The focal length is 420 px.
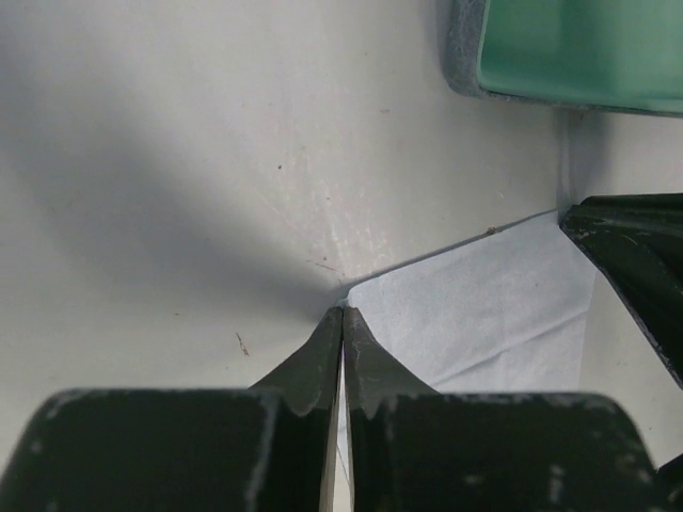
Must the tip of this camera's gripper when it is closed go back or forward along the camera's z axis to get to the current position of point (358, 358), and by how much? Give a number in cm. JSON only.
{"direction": "back", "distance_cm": 5.4}

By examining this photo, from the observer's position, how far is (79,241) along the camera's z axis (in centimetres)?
11.3

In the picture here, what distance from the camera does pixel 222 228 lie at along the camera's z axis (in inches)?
4.99

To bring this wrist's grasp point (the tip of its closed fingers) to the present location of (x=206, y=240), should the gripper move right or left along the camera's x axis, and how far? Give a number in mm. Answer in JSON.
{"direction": "left", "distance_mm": 40}

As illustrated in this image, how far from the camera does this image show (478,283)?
176 mm

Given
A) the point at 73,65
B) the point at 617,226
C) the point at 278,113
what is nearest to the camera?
the point at 73,65

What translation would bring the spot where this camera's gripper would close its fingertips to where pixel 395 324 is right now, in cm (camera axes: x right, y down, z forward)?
(2.2, 0.8, 1.7)

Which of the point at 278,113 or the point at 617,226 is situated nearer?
the point at 278,113

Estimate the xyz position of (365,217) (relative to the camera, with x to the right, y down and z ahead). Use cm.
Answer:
(0.7, -1.5, 14.4)

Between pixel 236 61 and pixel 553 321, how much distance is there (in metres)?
0.183

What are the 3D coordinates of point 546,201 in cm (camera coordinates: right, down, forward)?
(8.5, -2.4, 17.4)

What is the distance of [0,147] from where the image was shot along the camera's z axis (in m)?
0.099

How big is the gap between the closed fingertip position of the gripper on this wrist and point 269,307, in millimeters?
25

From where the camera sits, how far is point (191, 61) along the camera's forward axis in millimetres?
108

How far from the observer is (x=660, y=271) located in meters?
0.147

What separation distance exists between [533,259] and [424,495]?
17.3 centimetres

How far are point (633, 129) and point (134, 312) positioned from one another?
0.209 meters

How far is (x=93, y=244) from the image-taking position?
0.114 metres

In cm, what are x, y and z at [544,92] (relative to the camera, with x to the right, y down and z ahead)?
(6.8, -5.7, 14.2)

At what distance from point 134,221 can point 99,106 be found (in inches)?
1.21

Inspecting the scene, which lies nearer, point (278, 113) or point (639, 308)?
point (278, 113)

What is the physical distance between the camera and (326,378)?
3.37 inches

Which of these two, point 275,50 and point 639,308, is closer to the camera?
point 275,50

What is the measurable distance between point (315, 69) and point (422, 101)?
0.038m

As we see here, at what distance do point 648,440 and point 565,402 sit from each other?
0.352 meters

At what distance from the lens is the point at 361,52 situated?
124 millimetres

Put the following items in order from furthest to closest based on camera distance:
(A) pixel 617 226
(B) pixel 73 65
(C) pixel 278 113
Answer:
(A) pixel 617 226 → (C) pixel 278 113 → (B) pixel 73 65
